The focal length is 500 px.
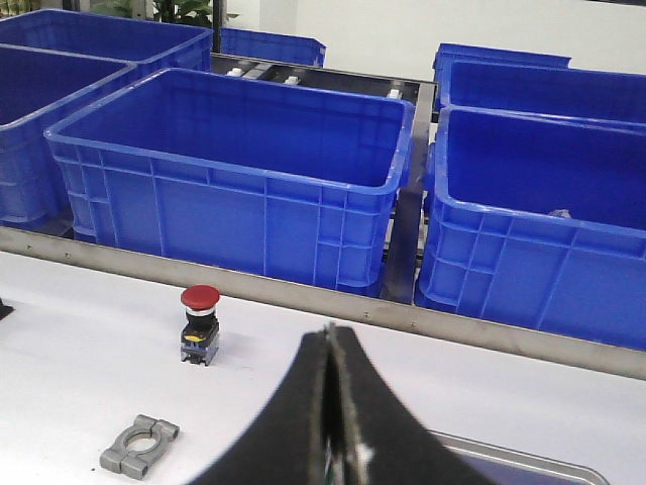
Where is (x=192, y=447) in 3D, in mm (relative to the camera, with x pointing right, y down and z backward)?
(-108, 183, -425)

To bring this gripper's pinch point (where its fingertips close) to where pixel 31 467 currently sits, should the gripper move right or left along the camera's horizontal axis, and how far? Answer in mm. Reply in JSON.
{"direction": "left", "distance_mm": 230}

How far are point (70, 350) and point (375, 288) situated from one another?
13.64 inches

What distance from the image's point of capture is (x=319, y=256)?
59.3cm

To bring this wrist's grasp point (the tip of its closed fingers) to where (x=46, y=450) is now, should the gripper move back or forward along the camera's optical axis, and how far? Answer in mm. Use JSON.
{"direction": "forward", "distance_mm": 293}

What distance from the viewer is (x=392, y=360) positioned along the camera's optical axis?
552 millimetres

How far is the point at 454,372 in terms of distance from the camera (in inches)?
21.41

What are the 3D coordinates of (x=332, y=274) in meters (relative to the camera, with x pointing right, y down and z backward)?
(0.015, 0.053, -0.604)

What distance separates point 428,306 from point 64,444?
39.7 cm

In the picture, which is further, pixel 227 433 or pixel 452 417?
pixel 452 417

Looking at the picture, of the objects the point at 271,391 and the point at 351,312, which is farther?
the point at 351,312

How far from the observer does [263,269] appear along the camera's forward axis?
0.624 m

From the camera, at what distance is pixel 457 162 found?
797 millimetres

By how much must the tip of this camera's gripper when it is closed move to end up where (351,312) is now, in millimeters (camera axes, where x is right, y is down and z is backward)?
(36, 68, -493)

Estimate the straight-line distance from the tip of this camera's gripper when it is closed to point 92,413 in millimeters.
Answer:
412

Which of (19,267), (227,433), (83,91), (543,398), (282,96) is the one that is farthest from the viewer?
(282,96)

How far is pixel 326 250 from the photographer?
0.587m

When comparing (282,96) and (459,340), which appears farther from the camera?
(282,96)

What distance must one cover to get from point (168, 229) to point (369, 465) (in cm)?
59.7

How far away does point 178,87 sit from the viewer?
0.840m

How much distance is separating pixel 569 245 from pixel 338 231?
24.0 centimetres

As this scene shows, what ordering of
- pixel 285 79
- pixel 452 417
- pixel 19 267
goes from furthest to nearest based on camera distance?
pixel 285 79 > pixel 19 267 > pixel 452 417

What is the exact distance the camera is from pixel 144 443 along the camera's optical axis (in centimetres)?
42.2

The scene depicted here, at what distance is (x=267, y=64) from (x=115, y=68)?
2.052 feet

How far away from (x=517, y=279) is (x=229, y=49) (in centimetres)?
186.0

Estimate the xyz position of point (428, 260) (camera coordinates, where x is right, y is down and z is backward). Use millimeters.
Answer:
(128, 34, -585)

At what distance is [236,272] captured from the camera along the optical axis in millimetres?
625
